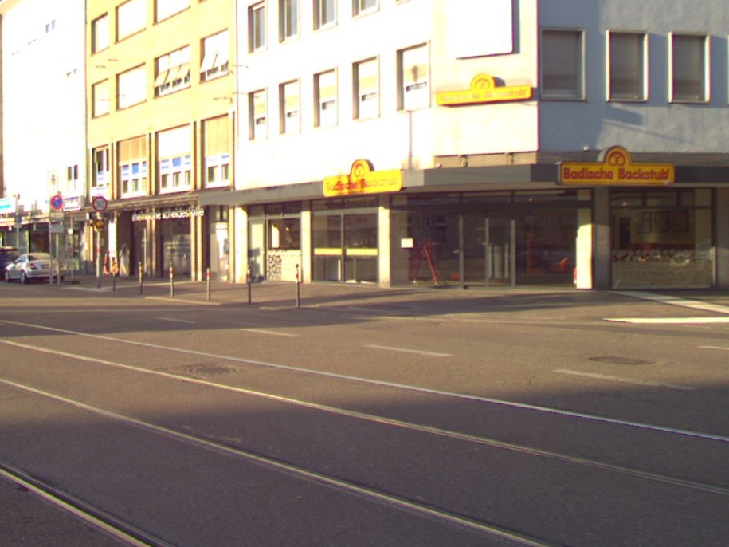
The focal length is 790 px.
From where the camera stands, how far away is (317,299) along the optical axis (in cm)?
2187

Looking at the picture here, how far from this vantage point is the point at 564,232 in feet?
112

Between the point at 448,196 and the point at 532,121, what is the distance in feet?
10.7

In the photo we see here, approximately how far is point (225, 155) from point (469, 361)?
20802 mm

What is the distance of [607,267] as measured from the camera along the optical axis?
73.2ft

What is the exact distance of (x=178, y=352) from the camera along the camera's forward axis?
11.2 meters

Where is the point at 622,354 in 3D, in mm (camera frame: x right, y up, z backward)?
(3302, -1022, -11481)

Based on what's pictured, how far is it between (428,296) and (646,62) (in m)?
8.24

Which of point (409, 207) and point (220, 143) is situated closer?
point (409, 207)

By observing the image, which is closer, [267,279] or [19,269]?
[267,279]

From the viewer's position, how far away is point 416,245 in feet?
78.1

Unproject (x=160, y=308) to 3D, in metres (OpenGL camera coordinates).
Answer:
(-5.33, -0.91, -20.35)

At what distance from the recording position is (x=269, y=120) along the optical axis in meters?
27.1

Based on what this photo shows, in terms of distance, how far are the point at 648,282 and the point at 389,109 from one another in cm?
815

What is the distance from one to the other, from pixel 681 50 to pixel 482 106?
226 inches

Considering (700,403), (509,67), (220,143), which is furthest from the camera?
(220,143)

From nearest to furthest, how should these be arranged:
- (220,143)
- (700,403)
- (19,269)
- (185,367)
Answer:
1. (700,403)
2. (185,367)
3. (220,143)
4. (19,269)

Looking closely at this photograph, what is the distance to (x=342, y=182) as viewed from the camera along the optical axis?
22093 mm

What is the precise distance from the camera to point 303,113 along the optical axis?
25857mm

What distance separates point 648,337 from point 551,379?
5.67 m

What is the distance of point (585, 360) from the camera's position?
36.3 ft

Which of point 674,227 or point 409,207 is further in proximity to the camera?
point 674,227

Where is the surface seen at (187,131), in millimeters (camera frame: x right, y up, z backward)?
(-7105, 5587, -31321)
